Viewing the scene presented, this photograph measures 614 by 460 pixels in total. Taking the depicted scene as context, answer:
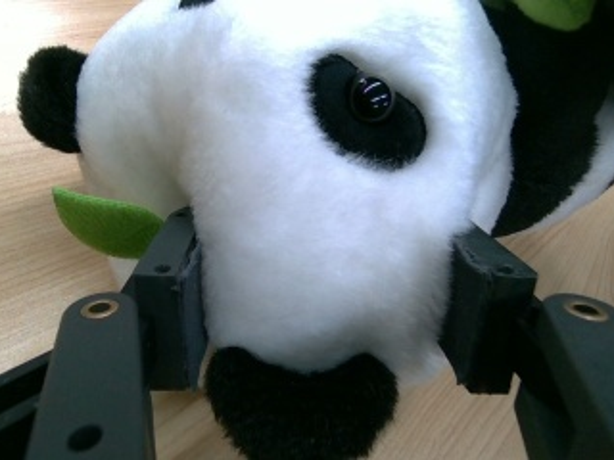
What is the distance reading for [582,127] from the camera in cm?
10.7

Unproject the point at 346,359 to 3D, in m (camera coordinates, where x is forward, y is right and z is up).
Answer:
(0.076, 0.007, -0.023)

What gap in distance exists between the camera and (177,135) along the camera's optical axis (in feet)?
0.294

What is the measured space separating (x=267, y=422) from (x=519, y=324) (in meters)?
0.043

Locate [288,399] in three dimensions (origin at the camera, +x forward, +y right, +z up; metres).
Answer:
(0.070, -0.003, -0.029)

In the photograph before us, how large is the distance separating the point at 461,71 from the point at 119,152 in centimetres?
7.9

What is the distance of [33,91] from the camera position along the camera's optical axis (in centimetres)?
10.2

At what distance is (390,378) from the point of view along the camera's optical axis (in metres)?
0.079

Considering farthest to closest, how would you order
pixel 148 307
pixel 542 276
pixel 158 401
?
pixel 542 276, pixel 158 401, pixel 148 307

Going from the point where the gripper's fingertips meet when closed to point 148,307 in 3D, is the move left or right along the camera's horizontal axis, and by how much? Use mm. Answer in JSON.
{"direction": "left", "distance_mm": 26}

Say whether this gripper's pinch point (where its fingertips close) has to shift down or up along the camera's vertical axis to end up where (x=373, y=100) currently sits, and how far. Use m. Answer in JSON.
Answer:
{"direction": "up", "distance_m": 0.028}

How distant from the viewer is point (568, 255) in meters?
0.247

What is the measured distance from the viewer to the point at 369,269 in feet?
0.239

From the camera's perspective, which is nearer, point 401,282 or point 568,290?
point 401,282

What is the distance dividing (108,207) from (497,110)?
9.5cm

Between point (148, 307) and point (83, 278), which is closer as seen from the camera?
point (148, 307)

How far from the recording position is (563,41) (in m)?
0.098

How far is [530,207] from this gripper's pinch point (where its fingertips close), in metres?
0.062

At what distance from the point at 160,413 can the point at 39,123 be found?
90 mm

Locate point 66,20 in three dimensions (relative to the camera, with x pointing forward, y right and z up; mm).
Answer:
(202, -124, 108)

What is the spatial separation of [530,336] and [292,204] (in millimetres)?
43

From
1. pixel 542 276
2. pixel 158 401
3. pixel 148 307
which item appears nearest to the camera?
pixel 148 307

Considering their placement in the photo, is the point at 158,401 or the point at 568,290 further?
the point at 568,290

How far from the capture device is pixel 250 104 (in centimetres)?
8.3

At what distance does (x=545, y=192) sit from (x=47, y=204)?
0.526ft

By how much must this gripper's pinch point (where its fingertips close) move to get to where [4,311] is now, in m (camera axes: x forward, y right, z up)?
(0.007, -0.092, -0.023)

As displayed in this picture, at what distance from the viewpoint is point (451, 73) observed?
0.291ft
